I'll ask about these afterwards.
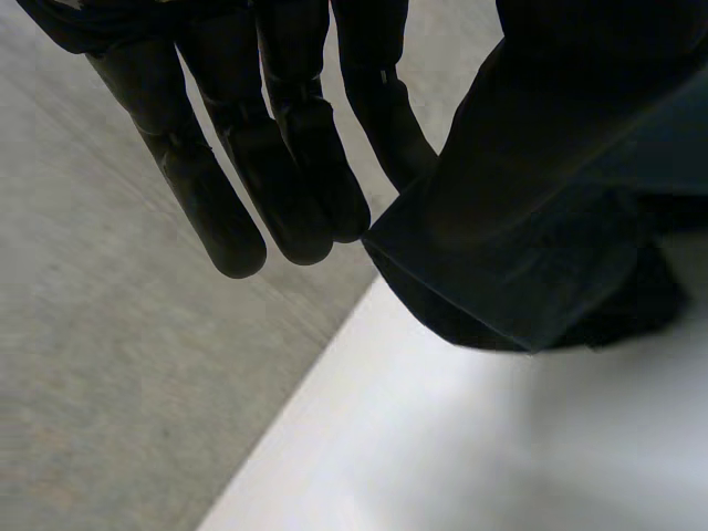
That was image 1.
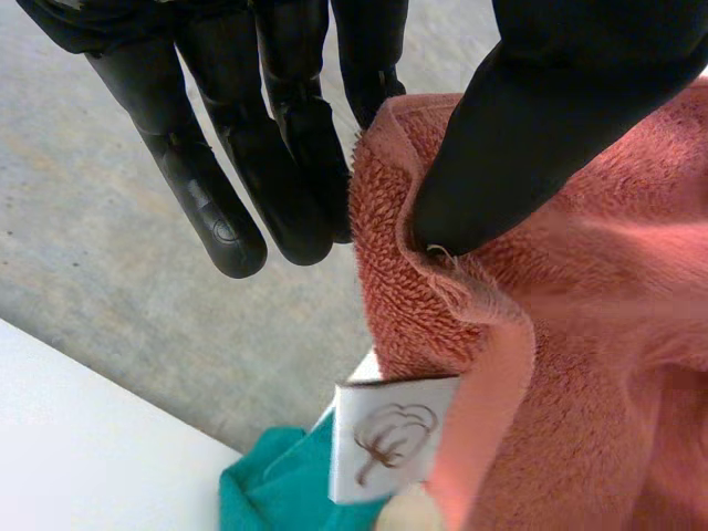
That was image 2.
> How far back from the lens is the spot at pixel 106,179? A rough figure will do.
64 centimetres
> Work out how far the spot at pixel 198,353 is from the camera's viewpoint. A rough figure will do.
71 centimetres
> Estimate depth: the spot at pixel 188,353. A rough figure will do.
71 centimetres
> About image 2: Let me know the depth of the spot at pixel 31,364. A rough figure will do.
59 centimetres
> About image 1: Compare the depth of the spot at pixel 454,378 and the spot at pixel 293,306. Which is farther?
the spot at pixel 293,306
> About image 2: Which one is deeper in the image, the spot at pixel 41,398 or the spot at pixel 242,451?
the spot at pixel 242,451
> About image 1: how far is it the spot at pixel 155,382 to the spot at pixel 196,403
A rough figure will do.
5 centimetres
